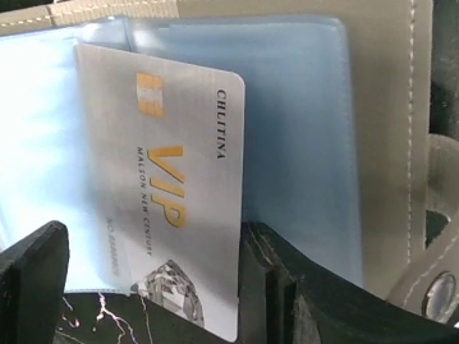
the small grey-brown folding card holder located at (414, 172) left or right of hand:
Right.
